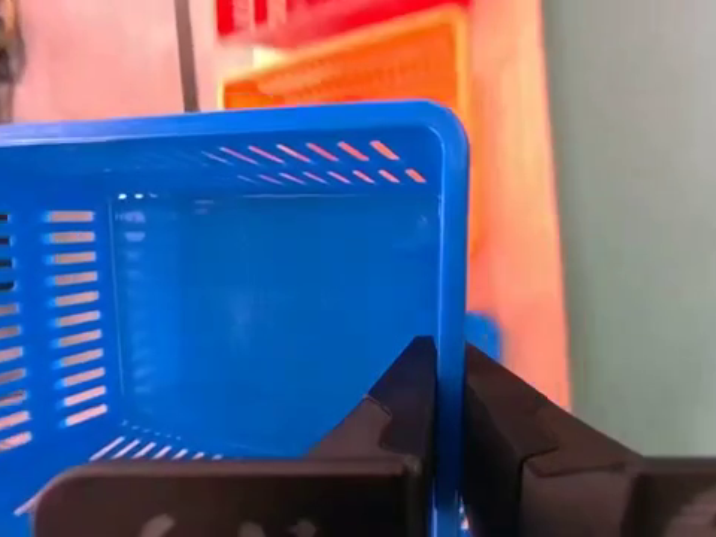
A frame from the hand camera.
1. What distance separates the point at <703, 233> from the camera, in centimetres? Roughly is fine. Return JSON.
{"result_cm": 25}
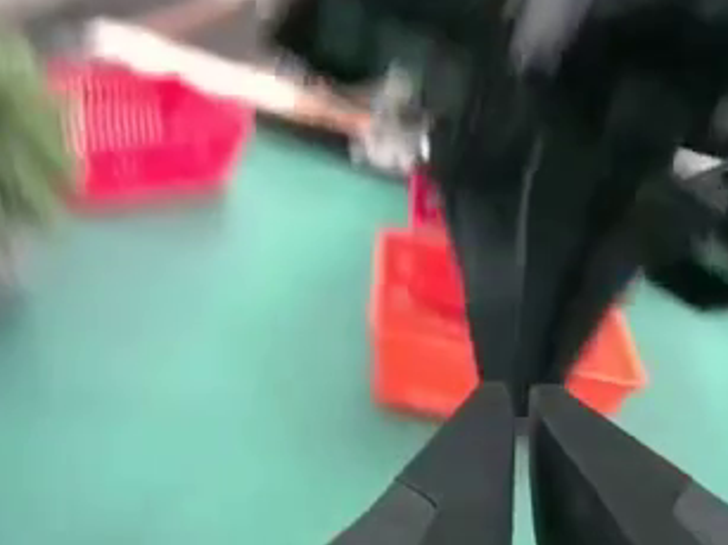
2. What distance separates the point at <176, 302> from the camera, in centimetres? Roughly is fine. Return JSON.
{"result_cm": 47}
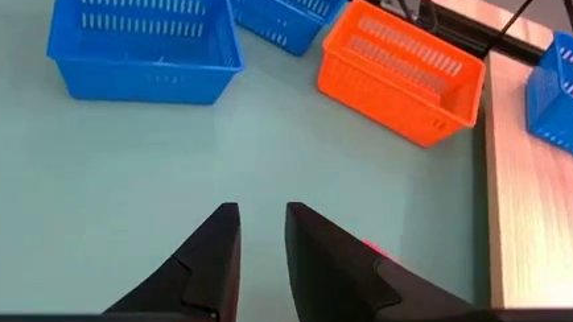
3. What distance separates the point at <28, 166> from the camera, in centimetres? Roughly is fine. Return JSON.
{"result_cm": 29}
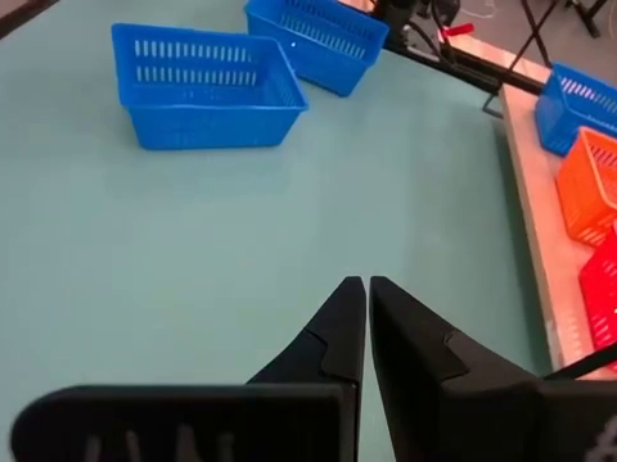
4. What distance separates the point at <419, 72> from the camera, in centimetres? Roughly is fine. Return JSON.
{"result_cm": 58}
